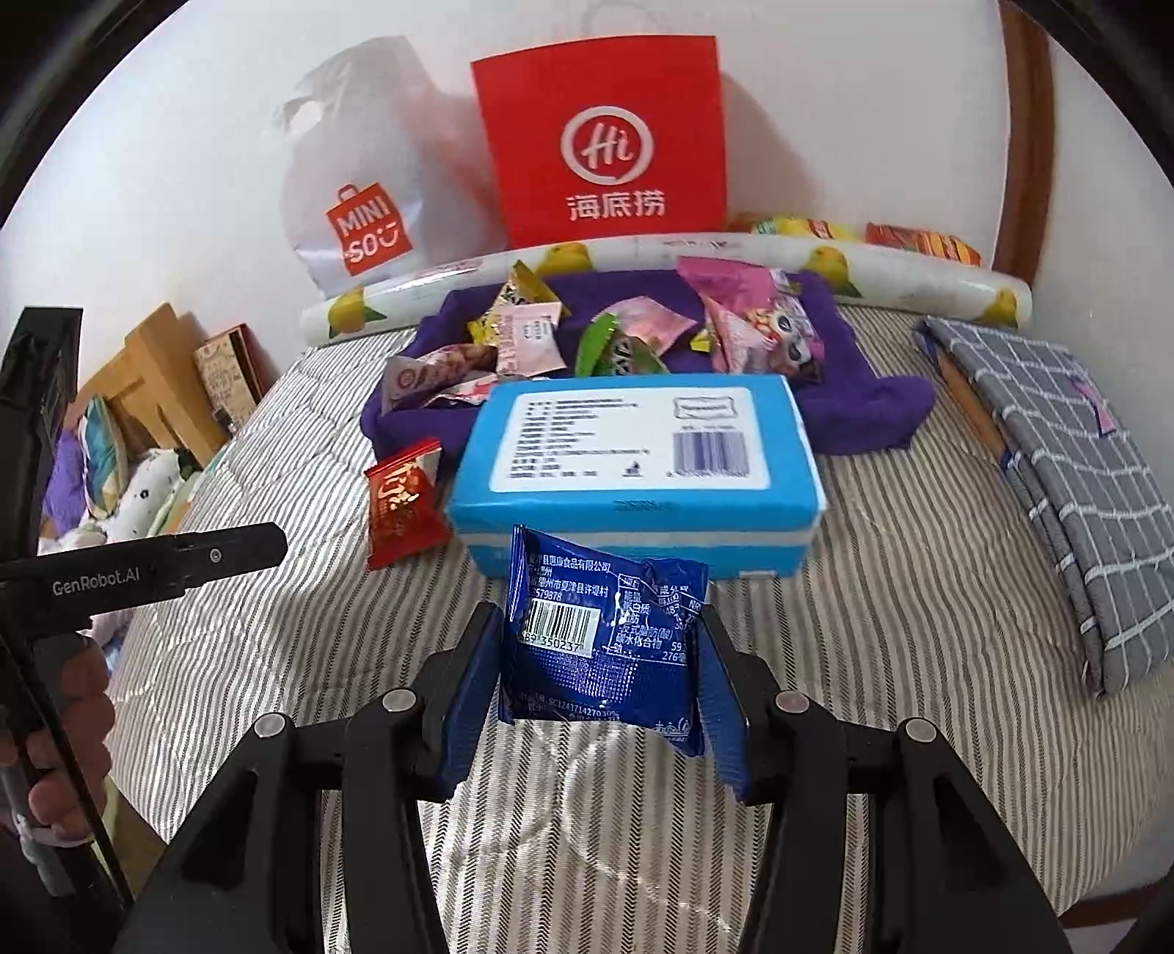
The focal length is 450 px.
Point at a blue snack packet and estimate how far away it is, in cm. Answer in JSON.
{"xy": [601, 637], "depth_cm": 10.1}
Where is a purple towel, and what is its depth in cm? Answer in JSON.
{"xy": [853, 412], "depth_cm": 22.3}
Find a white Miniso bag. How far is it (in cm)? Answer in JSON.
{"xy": [373, 207], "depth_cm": 34.8}
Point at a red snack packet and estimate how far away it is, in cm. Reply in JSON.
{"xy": [405, 525], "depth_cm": 23.2}
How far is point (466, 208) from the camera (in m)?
0.385
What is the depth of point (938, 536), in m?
0.202
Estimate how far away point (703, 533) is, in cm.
17.9
